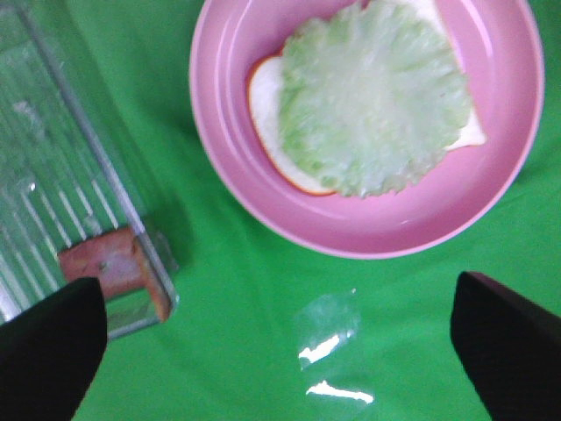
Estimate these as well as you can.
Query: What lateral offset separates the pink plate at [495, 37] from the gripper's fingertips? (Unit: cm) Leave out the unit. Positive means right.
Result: +13.6
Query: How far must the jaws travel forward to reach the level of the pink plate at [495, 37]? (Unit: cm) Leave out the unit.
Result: 18.1
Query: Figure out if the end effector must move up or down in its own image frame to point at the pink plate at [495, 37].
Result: up
